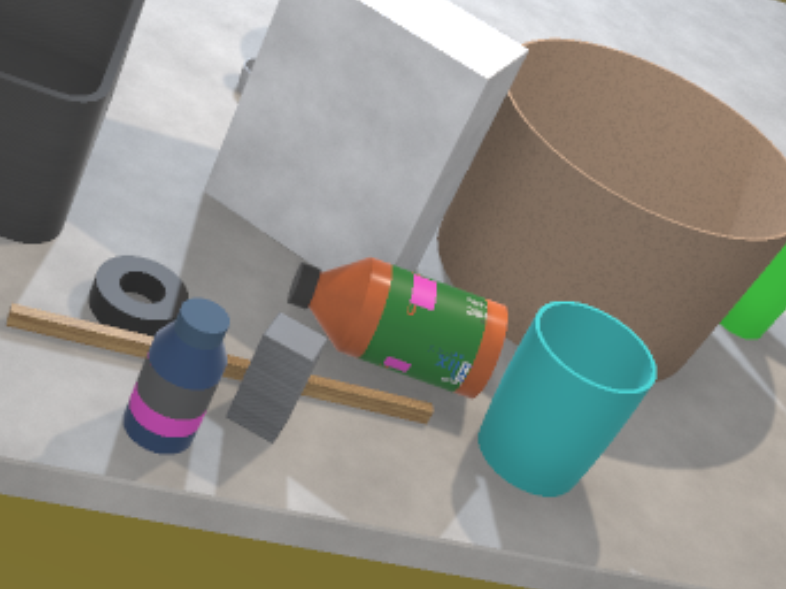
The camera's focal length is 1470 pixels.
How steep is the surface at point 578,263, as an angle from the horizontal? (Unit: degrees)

~85°

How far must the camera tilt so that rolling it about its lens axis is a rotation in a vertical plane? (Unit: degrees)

~34°

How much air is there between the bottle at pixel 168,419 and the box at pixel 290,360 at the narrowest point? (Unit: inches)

~1.0 inches

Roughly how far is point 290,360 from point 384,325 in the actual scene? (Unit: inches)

~4.4 inches

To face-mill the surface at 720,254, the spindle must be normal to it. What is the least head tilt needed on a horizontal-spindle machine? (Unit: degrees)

~4°

